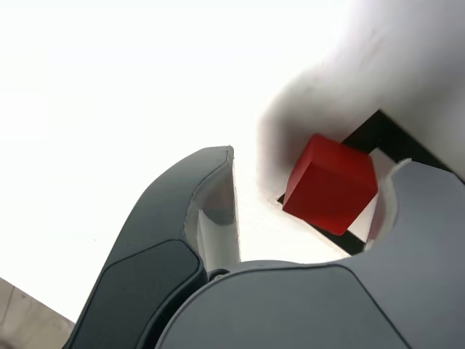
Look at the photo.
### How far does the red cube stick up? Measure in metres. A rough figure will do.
It stands 0.04 m high.

